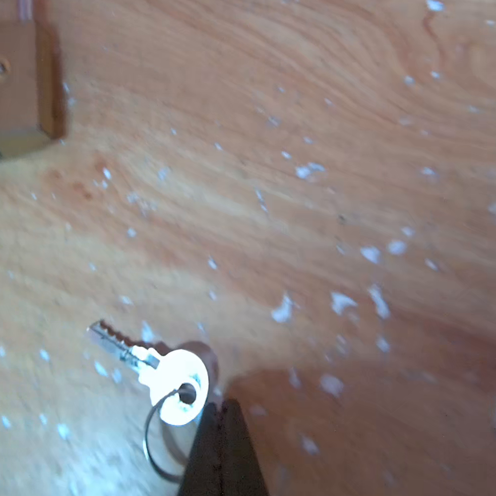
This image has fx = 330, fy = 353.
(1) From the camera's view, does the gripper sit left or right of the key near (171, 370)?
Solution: right
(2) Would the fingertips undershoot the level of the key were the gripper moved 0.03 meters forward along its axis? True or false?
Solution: false
